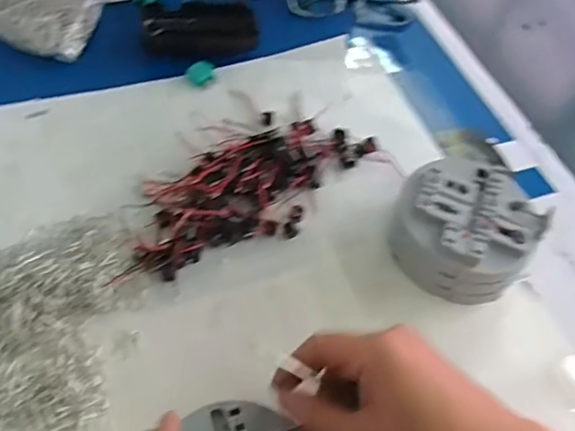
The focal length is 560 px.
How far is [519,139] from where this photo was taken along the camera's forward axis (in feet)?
1.796

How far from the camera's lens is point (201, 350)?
379mm

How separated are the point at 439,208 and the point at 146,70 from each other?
0.959ft

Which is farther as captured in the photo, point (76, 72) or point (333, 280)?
point (76, 72)

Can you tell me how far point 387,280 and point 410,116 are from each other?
181mm

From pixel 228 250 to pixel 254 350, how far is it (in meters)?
0.085

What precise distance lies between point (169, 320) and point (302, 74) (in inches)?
10.72

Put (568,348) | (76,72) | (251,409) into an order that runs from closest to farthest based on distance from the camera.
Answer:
(251,409)
(568,348)
(76,72)

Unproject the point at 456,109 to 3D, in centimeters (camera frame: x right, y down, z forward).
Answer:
(16.5, -10.2, 58.0)

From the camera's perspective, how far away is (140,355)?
0.369 metres

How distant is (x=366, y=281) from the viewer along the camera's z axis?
43.7 cm

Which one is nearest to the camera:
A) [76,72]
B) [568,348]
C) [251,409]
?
[251,409]

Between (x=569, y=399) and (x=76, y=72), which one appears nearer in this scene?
(x=569, y=399)

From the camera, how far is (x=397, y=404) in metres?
0.287

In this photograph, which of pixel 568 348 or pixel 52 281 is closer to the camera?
pixel 52 281

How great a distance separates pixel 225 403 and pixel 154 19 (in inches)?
14.95

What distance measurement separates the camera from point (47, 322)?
1.199 feet

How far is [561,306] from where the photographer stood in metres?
0.444

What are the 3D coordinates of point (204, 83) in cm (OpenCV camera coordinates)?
(-7.7, -12.0, 52.7)

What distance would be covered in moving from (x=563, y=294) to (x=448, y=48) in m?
0.292

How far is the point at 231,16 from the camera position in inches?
21.91

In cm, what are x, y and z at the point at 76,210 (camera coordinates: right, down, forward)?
(-17.0, -0.4, 43.9)

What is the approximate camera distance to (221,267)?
418mm
